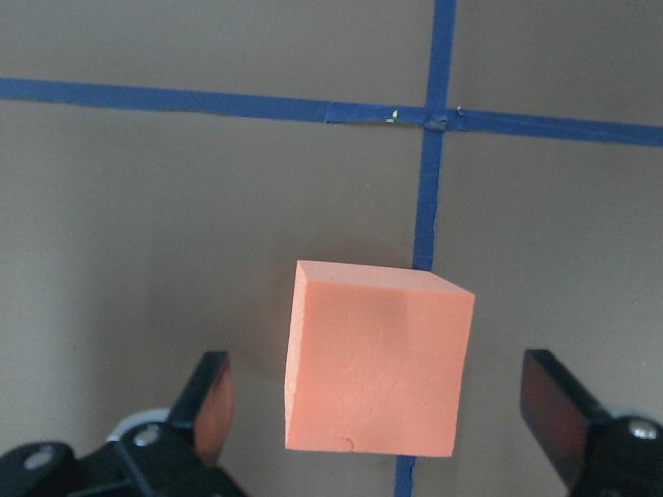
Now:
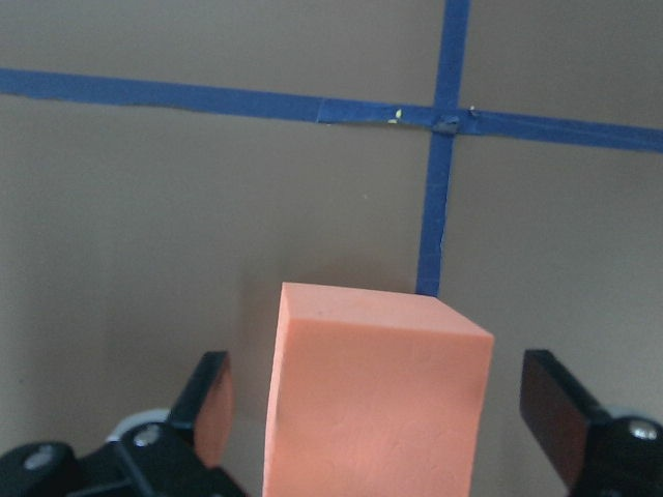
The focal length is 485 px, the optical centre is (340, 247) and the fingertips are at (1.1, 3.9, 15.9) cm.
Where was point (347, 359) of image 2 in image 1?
[354, 314]
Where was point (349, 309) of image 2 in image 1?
[355, 277]
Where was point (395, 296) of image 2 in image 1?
[394, 270]
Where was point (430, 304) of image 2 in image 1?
[424, 275]
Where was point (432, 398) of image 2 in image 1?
[424, 346]
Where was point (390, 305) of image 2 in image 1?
[389, 275]
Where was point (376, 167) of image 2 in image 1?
[376, 160]
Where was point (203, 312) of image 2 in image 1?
[231, 286]
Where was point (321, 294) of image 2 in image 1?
[331, 267]
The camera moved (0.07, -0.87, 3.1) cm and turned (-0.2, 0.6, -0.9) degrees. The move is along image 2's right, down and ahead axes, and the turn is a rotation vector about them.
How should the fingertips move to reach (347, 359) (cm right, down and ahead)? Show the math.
Same point in image 1: (354, 314)
Lens distortion: small
With the camera's turn undone = (354, 314) rotated by (0.2, -0.6, 0.9) degrees = (348, 312)
Parallax in y = 312 − 359 = -47 px
Pixels from centre = 312 − 247 = 65 px
Depth = (focal length × move down − pixels from centre × move ahead) ÷ parallax = (485 × (-0.87) − 65 × 3.1) ÷ (-47) = (-421.95 − 201.5) ÷ (-47) = -623.45 ÷ (-47) = 13.3 cm
Right of the camera = (x − centre x) × depth ÷ focal length = (347 − 340) × 13.3 ÷ 485 = 0.2 cm
Down from the camera = (y − centre y) × depth ÷ focal length = (359 − 247) × 13.3 ÷ 485 = 3.1 cm
From the fingertips = (right, down, depth) − fingertips = (0.2, 3.1, 13.3) − (1.1, 3.9, 15.9) = (-0.9, -0.8, -2.6) cm
Would closing now pinch that exact spot? maybe
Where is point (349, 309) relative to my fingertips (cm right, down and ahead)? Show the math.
Same point in image 1: (355, 277)
Lens distortion: small
With the camera's turn undone = (355, 277) rotated by (0.2, -0.6, 0.9) degrees = (349, 275)
Parallax in y = 275 − 309 = -34 px
Pixels from centre = 275 − 247 = 28 px
Depth = (focal length × move down − pixels from centre × move ahead) ÷ parallax = (485 × (-0.87) − 28 × 3.1) ÷ (-34) = (-421.95 − 86.8) ÷ (-34) = -508.75 ÷ (-34) = 15.0 cm
Right of the camera = (x − centre x) × depth ÷ focal length = (349 − 340) × 15.0 ÷ 485 = 0.3 cm
Down from the camera = (y − centre y) × depth ÷ focal length = (309 − 247) × 15.0 ÷ 485 = 1.9 cm
From the fingertips = (right, down, depth) − fingertips = (0.3, 1.9, 15.0) − (1.1, 3.9, 15.9) = (-0.8, -2.0, -0.9) cm
Would closing now pinch that exact spot? no
